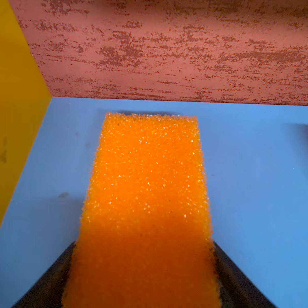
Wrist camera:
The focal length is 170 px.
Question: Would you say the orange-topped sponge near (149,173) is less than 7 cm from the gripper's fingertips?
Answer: Yes

